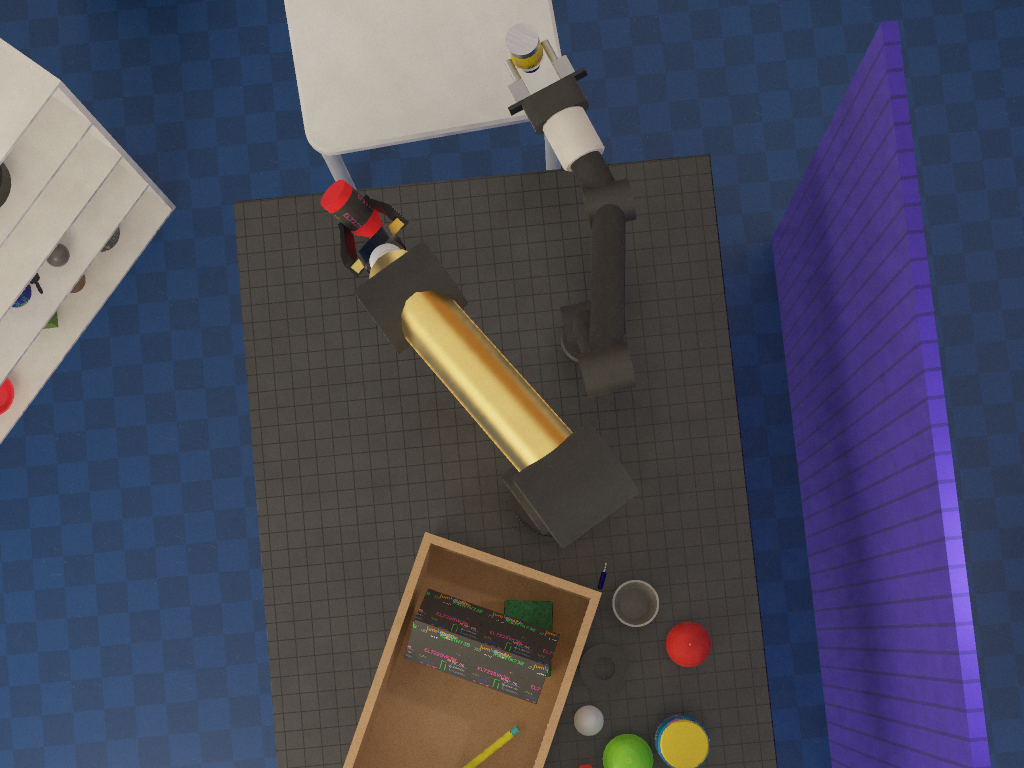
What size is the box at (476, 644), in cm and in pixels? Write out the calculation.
Actual size ≈ 19.4 cm
Edge pixels: (414, 622), (547, 669)
Apparent size = √((547 - 414)² + (669 - 622)²) = 141 px
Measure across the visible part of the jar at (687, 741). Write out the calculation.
Actual size ≈ 7.4 cm
Edge pixels: (655, 741), (709, 741)
Apparent size = 709 - 655 = 54 px
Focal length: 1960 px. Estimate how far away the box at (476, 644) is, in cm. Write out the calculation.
Depth = focal length · actual size / apparent size = 1960 · 19.4 / 141 = 269.7 cm
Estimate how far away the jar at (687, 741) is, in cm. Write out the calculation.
Depth = focal length · actual size / apparent size = 1960 · 7.4 / 54 = 268.6 cm
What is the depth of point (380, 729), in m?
2.82
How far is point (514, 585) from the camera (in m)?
2.84
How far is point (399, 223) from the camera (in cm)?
263.4
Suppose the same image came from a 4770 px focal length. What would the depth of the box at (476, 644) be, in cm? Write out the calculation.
Depth = focal length · actual size / apparent size = 4770 · 19.4 / 141 = 656.3 cm
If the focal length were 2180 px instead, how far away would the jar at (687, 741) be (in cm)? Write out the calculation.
Depth = focal length · actual size / apparent size = 2180 · 7.4 / 54 = 298.7 cm
